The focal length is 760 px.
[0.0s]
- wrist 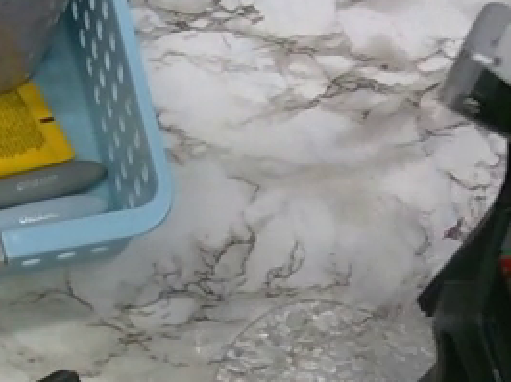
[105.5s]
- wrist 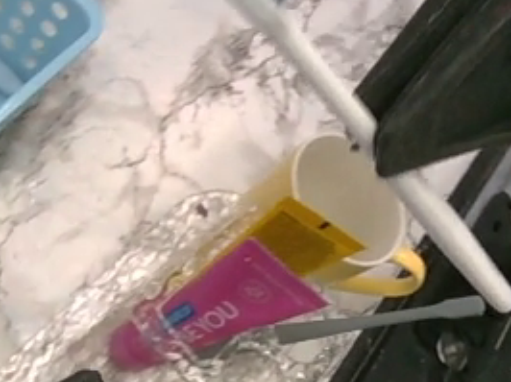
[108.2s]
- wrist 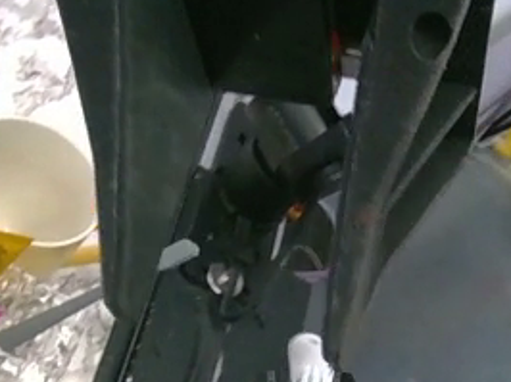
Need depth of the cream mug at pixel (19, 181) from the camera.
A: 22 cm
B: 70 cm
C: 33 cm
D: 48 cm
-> D
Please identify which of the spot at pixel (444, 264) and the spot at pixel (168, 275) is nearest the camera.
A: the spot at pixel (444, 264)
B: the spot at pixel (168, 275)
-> B
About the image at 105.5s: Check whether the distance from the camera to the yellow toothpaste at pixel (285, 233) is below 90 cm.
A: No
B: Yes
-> B
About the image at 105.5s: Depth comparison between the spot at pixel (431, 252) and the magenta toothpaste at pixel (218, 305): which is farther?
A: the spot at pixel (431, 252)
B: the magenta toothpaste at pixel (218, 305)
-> A
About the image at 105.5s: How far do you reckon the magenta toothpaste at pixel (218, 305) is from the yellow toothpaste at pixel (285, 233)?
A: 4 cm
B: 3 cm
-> A
